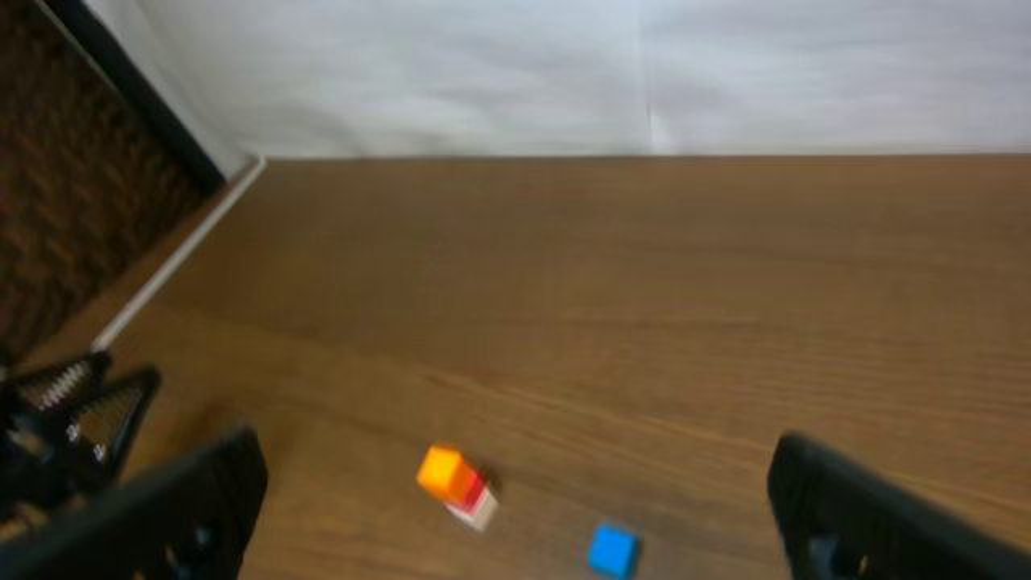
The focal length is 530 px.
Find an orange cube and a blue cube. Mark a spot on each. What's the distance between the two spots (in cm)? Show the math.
Orange cube: pixel (445, 476), depth ≈ 37.5 cm
Blue cube: pixel (614, 546), depth ≈ 35.7 cm
Gap in the image plane ≈ 12.4 cm
Depth gap = 37.5 − 35.7 = 1.8 cm
Straight-line distance = √(gap in the image plane² + depth gap²) = √(12.4² + 1.8²) = 12.5 cm
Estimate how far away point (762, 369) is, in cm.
44.2
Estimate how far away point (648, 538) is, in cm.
37.8
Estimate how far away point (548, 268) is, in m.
0.597
